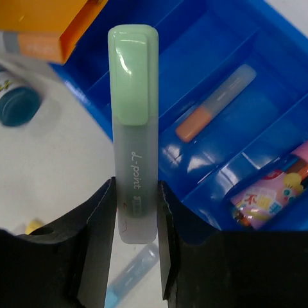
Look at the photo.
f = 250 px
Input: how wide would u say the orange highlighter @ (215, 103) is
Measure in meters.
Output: 0.022 meters
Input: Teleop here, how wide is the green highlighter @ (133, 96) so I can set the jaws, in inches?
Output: 0.9 inches
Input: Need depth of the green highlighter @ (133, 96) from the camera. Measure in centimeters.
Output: 11.8 centimeters
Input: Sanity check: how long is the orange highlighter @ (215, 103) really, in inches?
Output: 4.8 inches
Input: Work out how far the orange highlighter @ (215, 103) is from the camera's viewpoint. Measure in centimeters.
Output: 29.9 centimeters
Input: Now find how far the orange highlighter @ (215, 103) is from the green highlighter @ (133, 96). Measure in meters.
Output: 0.204 meters
